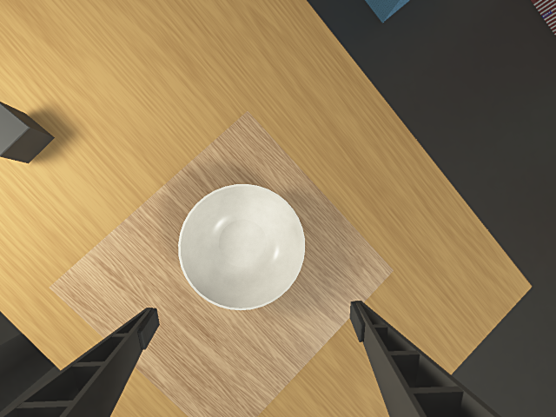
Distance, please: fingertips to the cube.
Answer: 44.5 centimetres, roughly.
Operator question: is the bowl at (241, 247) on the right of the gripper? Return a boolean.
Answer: False
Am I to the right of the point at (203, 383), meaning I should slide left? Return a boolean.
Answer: True
